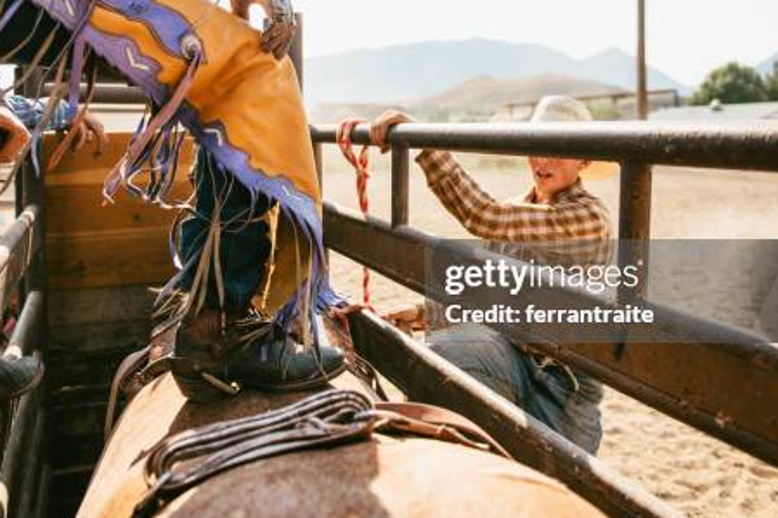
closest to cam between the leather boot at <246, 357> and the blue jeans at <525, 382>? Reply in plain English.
Comparing the leather boot at <246, 357> and the blue jeans at <525, 382>, the smaller distance from the camera belongs to the leather boot.
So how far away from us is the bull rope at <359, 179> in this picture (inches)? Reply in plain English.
The estimated depth of the bull rope at <359, 179> from the camera is 86.0 inches.
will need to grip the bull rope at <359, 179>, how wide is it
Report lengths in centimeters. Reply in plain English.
A grasp on the bull rope at <359, 179> requires a jaw opening of about 3.3 centimeters.
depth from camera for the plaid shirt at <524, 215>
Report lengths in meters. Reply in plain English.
Measured from the camera, the plaid shirt at <524, 215> is 2.414 meters away.
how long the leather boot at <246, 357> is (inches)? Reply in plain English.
Measured end to end, the leather boot at <246, 357> is approximately 12.5 inches.
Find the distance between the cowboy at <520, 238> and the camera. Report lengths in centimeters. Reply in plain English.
The cowboy at <520, 238> is at a depth of 241.7 centimeters.
